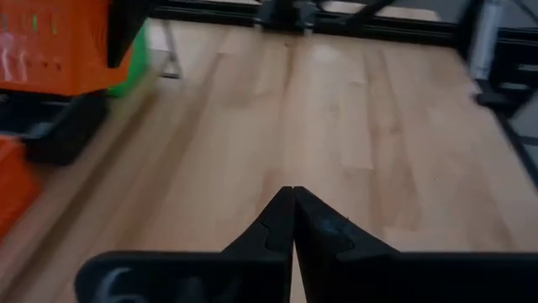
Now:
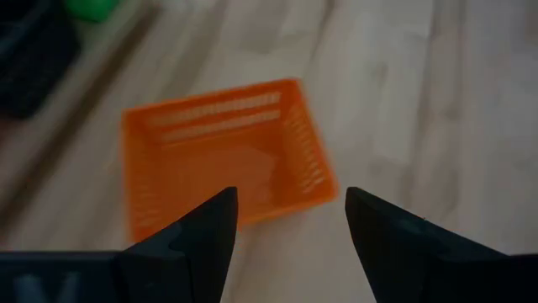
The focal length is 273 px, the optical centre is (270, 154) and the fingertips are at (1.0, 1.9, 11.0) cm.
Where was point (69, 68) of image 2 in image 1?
[99, 128]
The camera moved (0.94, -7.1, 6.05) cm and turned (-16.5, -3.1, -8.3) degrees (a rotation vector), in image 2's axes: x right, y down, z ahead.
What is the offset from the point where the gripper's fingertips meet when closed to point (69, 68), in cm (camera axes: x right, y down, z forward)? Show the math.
Match in image 1: (99, 128)
Lens distortion: small
Without the rotation = (99, 128) rotated by (16.5, 3.1, 8.3) degrees = (117, 21)
Shift in x = 117 − 69 = 48 px
Pixels from centre = 117 − 270 = -153 px
Depth = (focal length × move right − pixels from centre × move ahead) / shift = (273 × 0.94 − (-153) × 6.05) / 48 = (256.62 − (-925.65)) / 48 = 1182.27 / 48 = 24.6 cm
Right of the camera ≈ -18.4 cm
Down from the camera ≈ -7.9 cm
From the fingertips = (right, down, depth) − fingertips = (-18.4, -7.9, 24.6) − (1.0, 1.9, 11.0) = (-19.4, -9.8, 13.6) cm
Would closing now pinch that exact spot? no
